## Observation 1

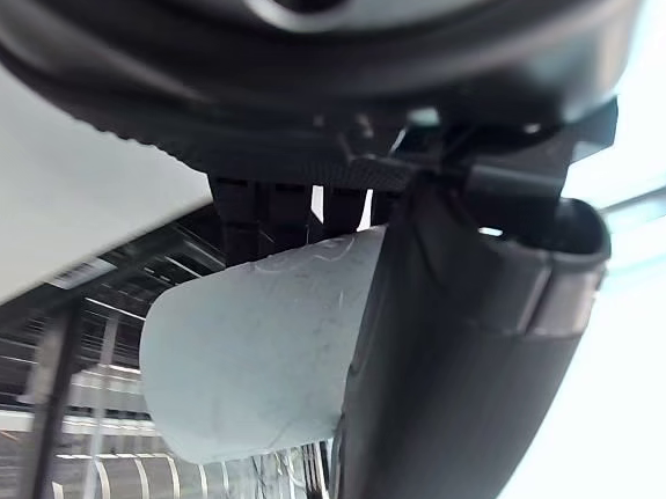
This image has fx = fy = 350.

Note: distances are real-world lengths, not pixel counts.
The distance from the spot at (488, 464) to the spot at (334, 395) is 43 millimetres.
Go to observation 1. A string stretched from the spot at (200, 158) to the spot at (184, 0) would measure 33 millimetres.
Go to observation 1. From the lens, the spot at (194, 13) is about 47 millimetres away.
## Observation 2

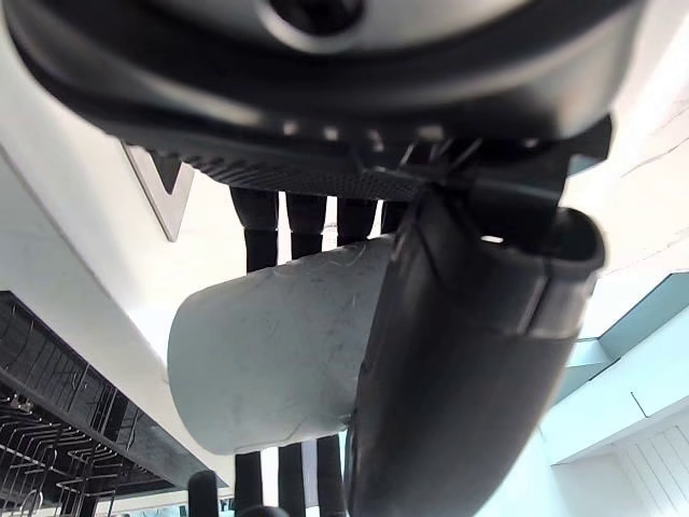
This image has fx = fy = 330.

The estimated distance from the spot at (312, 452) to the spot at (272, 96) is 121 millimetres.
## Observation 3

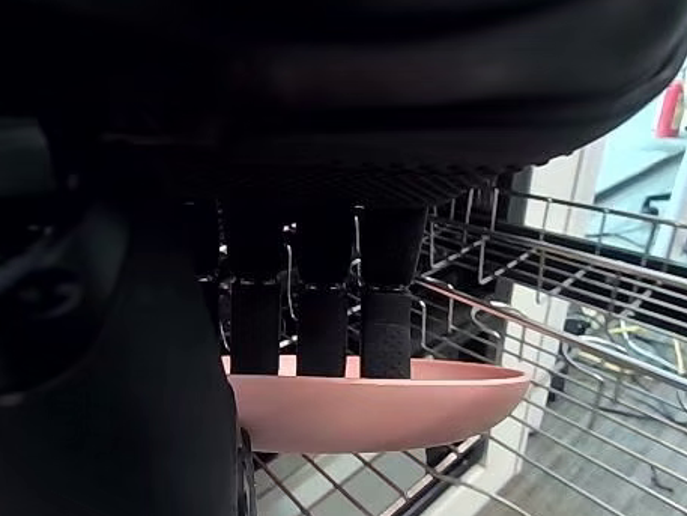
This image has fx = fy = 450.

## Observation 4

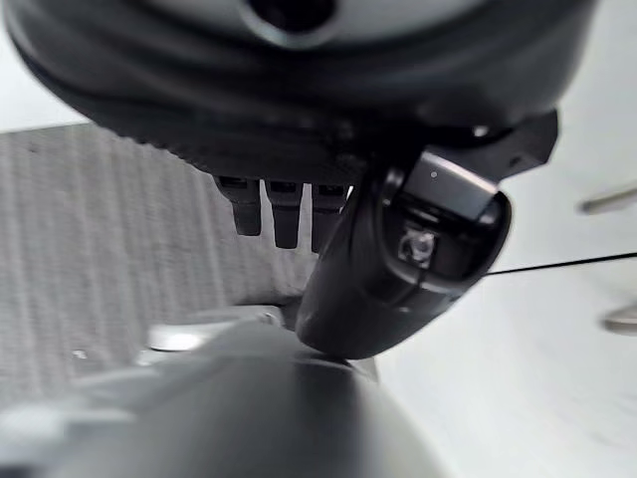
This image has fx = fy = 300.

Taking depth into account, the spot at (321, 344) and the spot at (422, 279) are 35 millimetres apart.
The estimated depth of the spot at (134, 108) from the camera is 55 millimetres.
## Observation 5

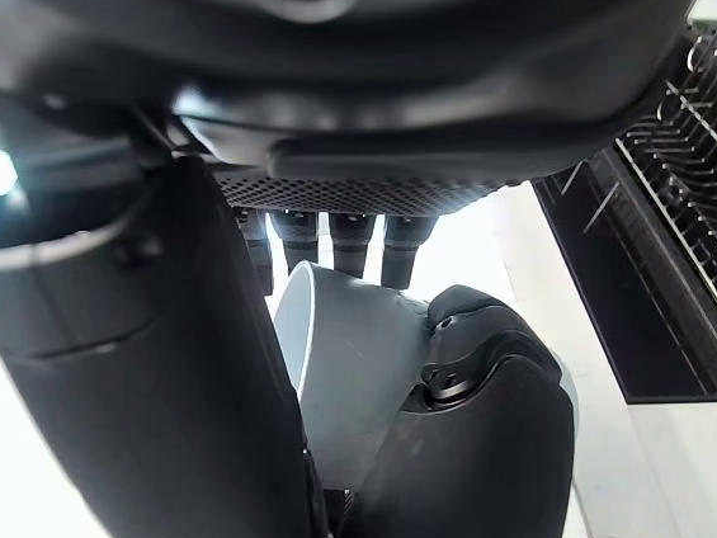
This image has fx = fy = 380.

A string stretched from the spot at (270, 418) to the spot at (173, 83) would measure 49 millimetres.
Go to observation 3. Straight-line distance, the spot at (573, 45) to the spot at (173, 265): 68 millimetres.
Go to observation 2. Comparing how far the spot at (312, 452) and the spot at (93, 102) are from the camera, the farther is the spot at (312, 452).
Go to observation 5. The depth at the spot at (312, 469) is 75 millimetres.
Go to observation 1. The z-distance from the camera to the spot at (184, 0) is 46 millimetres.
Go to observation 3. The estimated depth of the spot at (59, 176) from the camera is 62 millimetres.
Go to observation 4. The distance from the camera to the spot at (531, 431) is 267 millimetres.
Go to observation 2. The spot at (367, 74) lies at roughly 44 millimetres from the camera.
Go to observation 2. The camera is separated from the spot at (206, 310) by 103 millimetres.
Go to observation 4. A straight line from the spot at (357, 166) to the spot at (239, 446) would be 71 millimetres long.
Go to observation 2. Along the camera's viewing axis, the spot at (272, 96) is 46 millimetres out.
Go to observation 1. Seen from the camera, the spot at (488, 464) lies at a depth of 53 millimetres.
